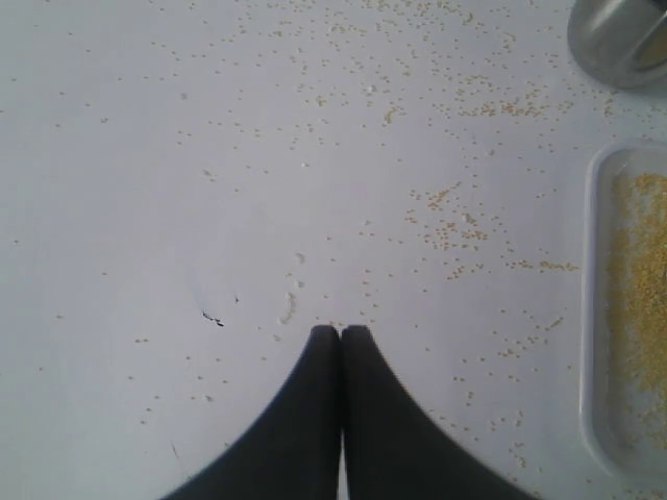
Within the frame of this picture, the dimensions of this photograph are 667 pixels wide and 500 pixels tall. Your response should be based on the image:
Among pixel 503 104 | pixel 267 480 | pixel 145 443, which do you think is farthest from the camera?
pixel 503 104

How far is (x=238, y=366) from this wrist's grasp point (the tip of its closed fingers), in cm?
18.2

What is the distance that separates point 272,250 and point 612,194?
0.208 m

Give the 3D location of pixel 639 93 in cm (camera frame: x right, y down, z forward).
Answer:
(19.9, -8.7, 33.6)

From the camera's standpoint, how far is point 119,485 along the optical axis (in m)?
0.270

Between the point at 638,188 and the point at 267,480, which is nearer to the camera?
the point at 267,480

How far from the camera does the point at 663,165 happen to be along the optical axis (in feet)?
1.040

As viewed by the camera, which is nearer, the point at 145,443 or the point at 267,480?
the point at 267,480

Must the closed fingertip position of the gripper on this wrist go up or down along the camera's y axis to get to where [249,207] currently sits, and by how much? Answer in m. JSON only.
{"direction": "up", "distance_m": 0.044}

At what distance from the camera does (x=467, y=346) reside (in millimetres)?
291

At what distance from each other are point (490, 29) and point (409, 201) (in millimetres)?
137

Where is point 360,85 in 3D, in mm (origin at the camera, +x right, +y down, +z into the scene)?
(18, -93, 340)

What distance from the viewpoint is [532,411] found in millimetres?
281

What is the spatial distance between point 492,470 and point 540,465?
1.00 inches

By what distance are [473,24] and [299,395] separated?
33.0 cm

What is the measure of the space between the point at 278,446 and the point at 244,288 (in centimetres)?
23.3

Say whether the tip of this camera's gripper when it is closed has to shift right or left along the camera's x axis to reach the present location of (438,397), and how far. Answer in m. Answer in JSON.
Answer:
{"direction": "right", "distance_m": 0.057}

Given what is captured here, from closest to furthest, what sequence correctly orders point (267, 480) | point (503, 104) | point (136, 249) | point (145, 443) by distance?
1. point (267, 480)
2. point (145, 443)
3. point (136, 249)
4. point (503, 104)

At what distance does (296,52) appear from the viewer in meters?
0.347

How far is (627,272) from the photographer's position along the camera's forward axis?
30.0 cm

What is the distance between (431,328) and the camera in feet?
0.963

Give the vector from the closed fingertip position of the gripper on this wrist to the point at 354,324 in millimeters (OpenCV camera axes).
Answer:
(11, 24, 174)

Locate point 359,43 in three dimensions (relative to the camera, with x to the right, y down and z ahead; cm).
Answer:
(1.8, -12.5, 34.9)

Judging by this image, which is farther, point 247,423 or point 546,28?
point 546,28

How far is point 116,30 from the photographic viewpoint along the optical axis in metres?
0.352

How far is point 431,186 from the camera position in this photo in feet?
1.046

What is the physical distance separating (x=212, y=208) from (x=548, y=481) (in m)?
0.240
